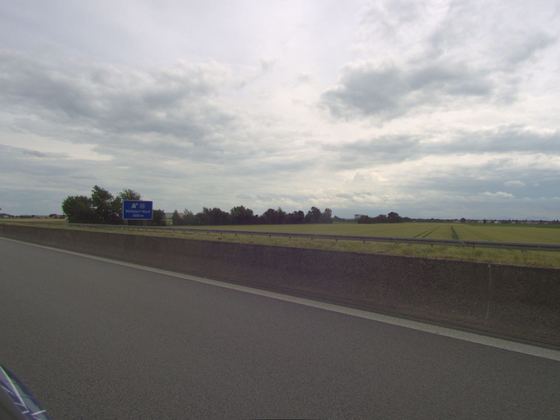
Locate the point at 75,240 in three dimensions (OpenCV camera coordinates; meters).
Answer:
(-8.84, 1.29, 15.27)

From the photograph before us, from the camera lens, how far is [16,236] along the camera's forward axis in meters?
22.8

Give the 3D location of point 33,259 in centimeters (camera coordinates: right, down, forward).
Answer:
(-856, 167, 1230)

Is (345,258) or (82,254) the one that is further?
(82,254)

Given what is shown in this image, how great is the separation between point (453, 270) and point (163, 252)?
786 centimetres

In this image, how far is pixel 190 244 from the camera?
928 centimetres

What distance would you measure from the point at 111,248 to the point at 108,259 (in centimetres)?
81

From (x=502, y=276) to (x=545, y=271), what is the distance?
1.51ft

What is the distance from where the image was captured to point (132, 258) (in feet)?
36.4

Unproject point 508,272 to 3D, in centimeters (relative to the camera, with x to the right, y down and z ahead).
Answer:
(292, 77, 440)

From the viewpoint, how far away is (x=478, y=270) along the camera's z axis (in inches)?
182

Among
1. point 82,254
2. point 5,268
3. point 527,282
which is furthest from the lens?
point 82,254

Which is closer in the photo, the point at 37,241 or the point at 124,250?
the point at 124,250

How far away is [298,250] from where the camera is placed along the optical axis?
6.74 metres

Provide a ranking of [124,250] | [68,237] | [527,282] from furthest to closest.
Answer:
[68,237]
[124,250]
[527,282]

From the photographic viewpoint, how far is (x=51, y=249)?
1600cm

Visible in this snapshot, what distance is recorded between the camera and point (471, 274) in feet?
15.3

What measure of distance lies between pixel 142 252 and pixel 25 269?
3.07 meters

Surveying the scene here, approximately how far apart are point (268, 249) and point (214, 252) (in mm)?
1906

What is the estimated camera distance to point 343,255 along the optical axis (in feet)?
19.8

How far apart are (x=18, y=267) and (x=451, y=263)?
11.5 m

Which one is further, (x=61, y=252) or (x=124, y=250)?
(x=61, y=252)

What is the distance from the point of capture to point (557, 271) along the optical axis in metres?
4.07
